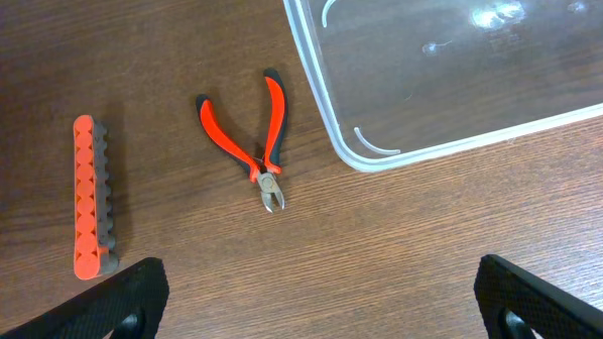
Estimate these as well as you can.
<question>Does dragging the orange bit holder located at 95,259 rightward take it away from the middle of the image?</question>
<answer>No.</answer>
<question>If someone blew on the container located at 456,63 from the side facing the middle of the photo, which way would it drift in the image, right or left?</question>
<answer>Right.</answer>
